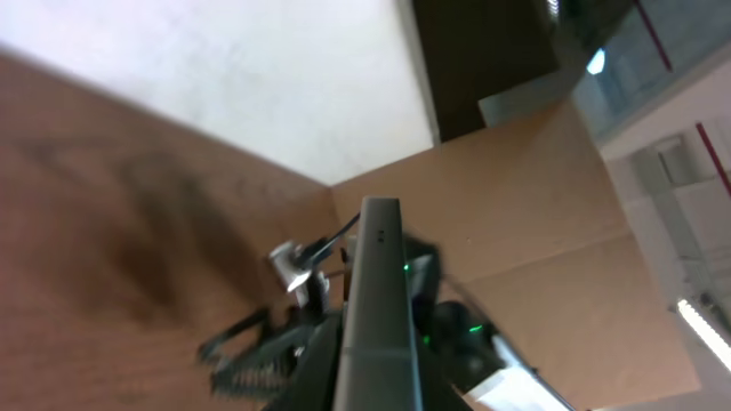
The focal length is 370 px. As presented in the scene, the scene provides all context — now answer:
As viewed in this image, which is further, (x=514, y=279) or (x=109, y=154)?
(x=514, y=279)

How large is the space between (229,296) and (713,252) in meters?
3.088

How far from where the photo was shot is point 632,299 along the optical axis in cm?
93.7

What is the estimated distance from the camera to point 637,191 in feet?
8.878

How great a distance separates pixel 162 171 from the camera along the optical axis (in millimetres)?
497

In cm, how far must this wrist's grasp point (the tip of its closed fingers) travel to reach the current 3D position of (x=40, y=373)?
33.7

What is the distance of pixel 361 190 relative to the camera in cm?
119.2

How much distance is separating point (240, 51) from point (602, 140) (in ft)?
7.479

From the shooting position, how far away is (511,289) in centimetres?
102.5

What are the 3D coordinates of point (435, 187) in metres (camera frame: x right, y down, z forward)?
(0.201, -0.054, 1.113)

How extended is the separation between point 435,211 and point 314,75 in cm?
65.5

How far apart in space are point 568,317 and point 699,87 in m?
1.191

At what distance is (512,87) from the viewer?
1051 mm

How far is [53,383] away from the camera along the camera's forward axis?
0.296 metres

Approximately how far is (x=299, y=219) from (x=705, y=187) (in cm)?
284.4

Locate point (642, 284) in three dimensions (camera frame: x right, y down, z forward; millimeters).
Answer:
(696, 201, 934)

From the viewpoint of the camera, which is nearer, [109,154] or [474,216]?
[109,154]

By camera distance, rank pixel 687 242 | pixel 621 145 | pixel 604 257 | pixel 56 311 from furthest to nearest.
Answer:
pixel 687 242 > pixel 621 145 > pixel 604 257 > pixel 56 311

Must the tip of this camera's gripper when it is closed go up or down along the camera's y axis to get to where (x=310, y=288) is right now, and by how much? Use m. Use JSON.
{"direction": "down", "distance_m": 0.043}

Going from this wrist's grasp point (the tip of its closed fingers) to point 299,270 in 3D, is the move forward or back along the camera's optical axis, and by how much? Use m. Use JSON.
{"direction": "forward", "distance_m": 0.248}

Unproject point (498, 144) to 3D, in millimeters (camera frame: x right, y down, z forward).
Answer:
(374, -177, 1067)

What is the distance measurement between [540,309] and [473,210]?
322 millimetres

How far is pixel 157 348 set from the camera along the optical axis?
1.304 ft

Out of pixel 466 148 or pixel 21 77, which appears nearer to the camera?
pixel 21 77

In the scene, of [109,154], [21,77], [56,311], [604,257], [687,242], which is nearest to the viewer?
[56,311]

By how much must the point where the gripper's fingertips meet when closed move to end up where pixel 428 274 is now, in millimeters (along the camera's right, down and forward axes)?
(59, 32, 262)

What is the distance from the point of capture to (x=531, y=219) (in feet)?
3.356
